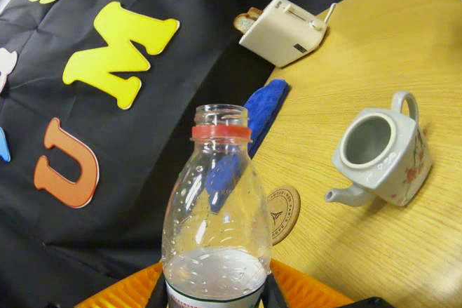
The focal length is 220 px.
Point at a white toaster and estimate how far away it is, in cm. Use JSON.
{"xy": [284, 30], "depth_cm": 36.7}
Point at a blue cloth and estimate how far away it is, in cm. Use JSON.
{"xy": [264, 110], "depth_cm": 47.2}
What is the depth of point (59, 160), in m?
0.614
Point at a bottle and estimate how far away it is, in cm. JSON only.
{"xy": [216, 243], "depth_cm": 9.3}
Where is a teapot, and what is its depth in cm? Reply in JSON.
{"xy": [385, 156], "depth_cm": 9.8}
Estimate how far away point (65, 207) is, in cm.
64.6
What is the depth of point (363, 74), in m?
0.251
